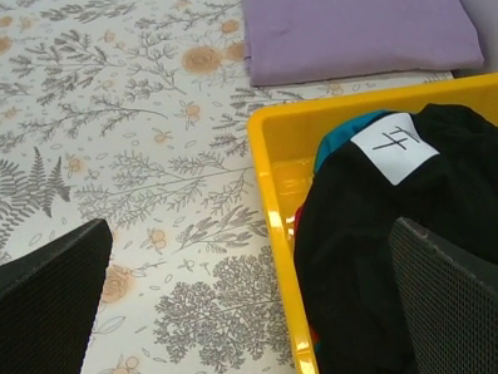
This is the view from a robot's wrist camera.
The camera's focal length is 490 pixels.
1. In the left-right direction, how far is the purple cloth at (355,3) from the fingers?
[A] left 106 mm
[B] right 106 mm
B
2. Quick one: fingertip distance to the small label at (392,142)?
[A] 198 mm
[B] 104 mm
A
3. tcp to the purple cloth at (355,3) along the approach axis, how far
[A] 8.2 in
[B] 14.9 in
B
